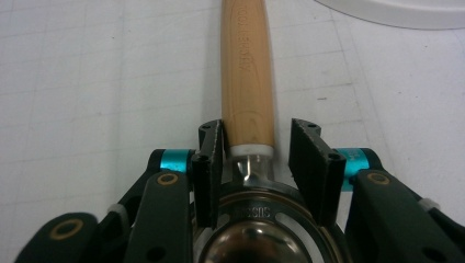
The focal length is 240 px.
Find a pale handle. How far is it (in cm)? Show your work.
Location: (246, 70)
Edges: (221, 74), (269, 72)
Apparent span = √((269 - 221)² + (74 - 72)²) = 48 px
True span ≈ 2.2 cm
Depth = focal length × true span / apparent span = 240 × 2.2 / 48 = 11.0 cm
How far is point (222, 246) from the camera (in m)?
0.07
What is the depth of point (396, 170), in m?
0.10
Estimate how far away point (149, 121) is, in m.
0.12
